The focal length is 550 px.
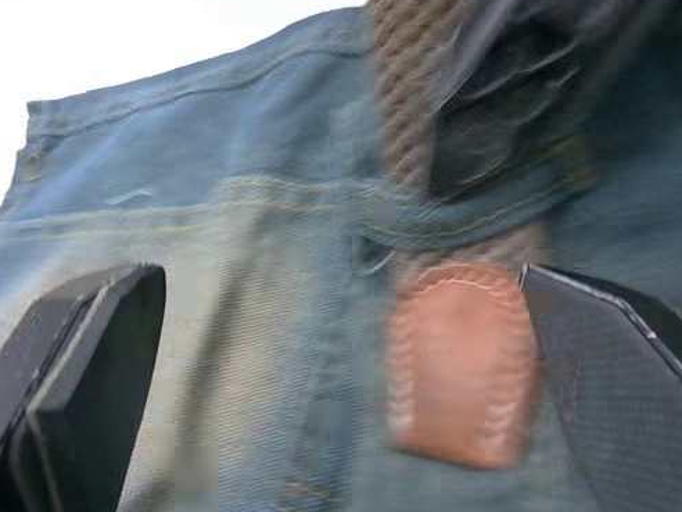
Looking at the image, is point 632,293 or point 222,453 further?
point 222,453

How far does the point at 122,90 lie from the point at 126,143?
0.041 meters

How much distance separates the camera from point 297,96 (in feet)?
0.592

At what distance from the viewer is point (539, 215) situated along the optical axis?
118mm

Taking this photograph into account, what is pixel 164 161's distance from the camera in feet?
0.691

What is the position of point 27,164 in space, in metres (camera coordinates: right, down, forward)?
(-0.160, -0.047, 0.265)

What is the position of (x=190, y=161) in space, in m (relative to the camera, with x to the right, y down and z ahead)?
(-0.056, -0.035, 0.201)

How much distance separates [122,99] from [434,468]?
22.1 cm

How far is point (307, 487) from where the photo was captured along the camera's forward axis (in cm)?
11.5

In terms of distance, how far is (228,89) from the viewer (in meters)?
0.210

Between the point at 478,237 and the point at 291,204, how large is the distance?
0.189 feet

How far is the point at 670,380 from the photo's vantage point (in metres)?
0.066

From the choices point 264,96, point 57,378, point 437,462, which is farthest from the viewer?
point 264,96

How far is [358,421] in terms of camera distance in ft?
0.389

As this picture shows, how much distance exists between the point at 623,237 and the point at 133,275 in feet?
0.315

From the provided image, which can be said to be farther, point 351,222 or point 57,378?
point 351,222

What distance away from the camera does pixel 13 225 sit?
0.790 ft

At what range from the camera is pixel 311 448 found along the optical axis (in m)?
0.118

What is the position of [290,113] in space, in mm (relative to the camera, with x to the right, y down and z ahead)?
(-17, -47, 177)

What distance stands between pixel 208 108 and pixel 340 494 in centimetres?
15.6

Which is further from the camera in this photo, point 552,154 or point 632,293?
point 552,154

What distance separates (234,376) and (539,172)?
0.084m

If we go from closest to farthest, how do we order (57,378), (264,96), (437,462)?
(57,378) < (437,462) < (264,96)
